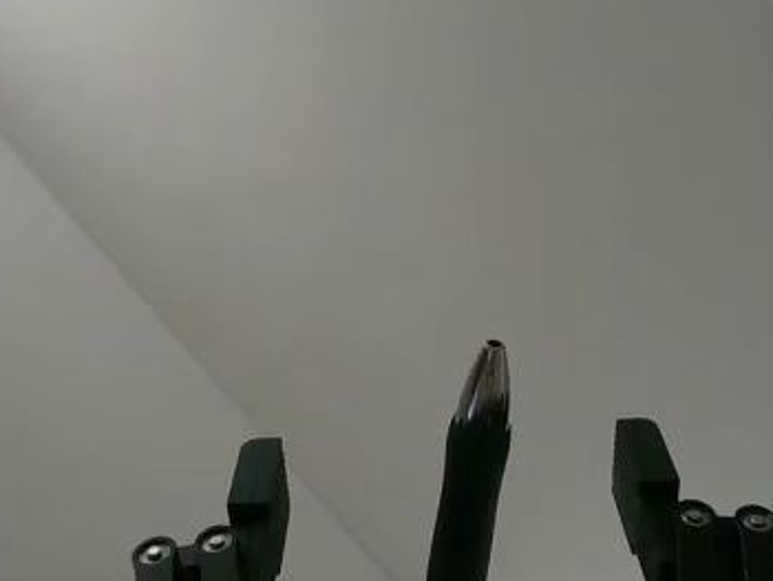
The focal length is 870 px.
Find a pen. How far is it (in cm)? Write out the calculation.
Position in the image: (471, 473)
Opposite edges: (442, 485), (500, 495)
Apparent size = √((500 − 442)² + (495 − 485)²) = 59 px
Actual size ≈ 1.1 cm
Distance from the camera = focal length × actual size ÷ apparent size = 870 × 1.1 ÷ 59 = 16.2 cm
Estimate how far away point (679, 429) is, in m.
0.508
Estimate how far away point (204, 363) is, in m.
0.888
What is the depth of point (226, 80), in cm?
59.7
